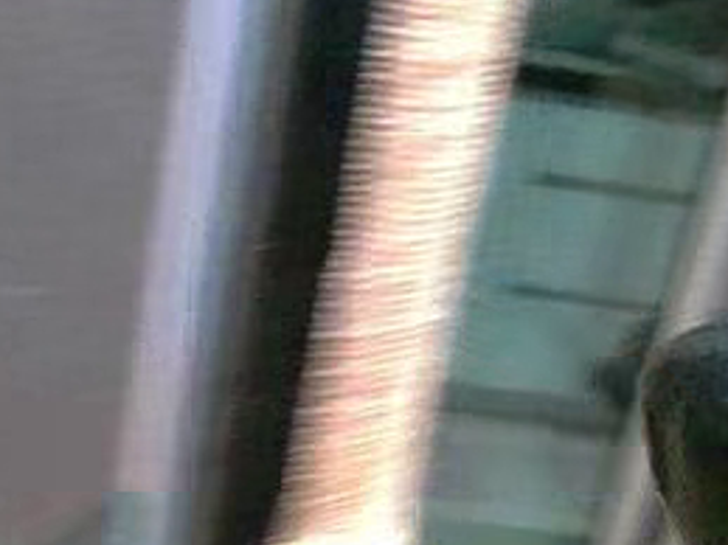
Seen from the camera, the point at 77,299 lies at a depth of 151 millimeters.
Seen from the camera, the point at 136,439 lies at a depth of 161 millimeters.
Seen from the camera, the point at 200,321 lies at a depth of 156 millimeters.
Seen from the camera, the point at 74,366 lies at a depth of 155 millimeters.
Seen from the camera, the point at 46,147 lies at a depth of 142 millimeters.
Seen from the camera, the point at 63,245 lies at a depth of 148 millimeters.
